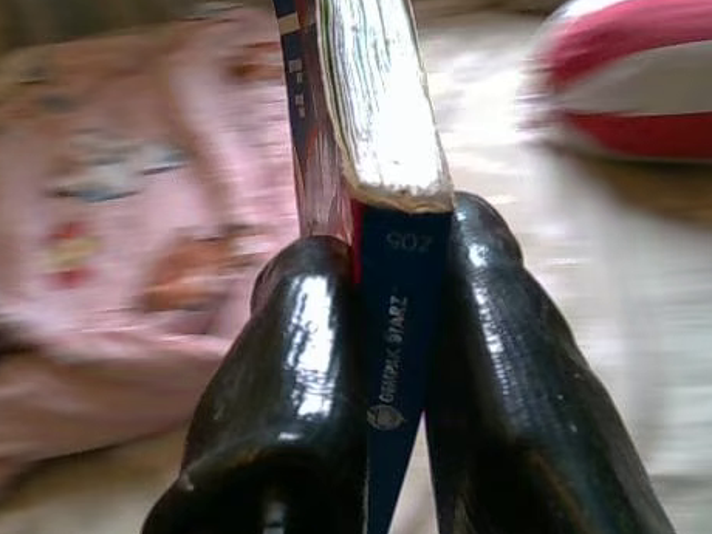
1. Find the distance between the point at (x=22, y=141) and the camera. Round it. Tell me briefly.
Depth: 37 inches.
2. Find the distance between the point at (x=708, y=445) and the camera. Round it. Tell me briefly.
Depth: 19 inches.
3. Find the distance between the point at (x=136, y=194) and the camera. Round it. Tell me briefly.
Depth: 33 inches.
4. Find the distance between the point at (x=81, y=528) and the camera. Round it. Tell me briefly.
Depth: 19 inches.
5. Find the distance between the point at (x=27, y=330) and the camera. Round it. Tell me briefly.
Depth: 21 inches.
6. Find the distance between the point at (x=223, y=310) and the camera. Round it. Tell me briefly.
Depth: 24 inches.
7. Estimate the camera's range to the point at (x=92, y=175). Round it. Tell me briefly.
Around 34 inches.
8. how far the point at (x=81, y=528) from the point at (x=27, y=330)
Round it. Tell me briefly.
approx 7 inches
